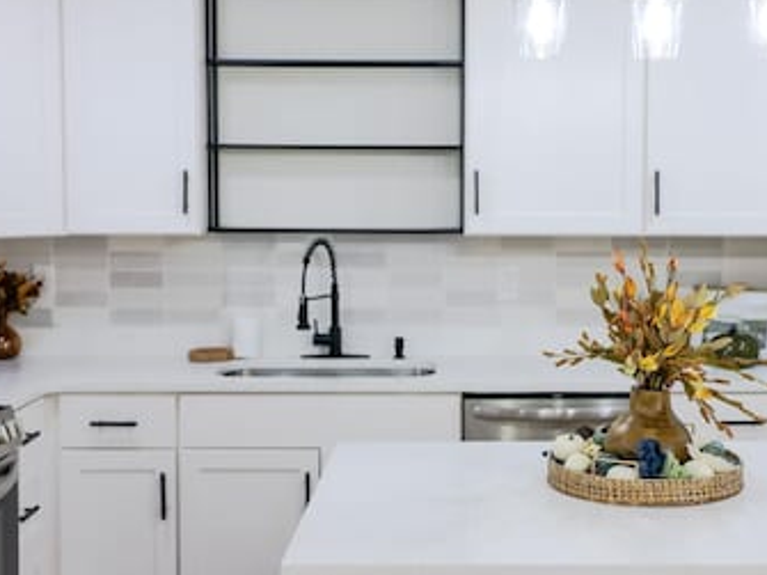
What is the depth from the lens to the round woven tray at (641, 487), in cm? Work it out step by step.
Opposite edges: (546, 480), (744, 488)
Real size across the view ≈ 38.9 cm
Apparent size = sqrt((744 - 546)^2 + (488 - 480)^2) = 198 px
Focal length ≈ 1280 px
Depth = focal length * real size / apparent size = 1280 * 38.9 / 198 = 251.5 cm
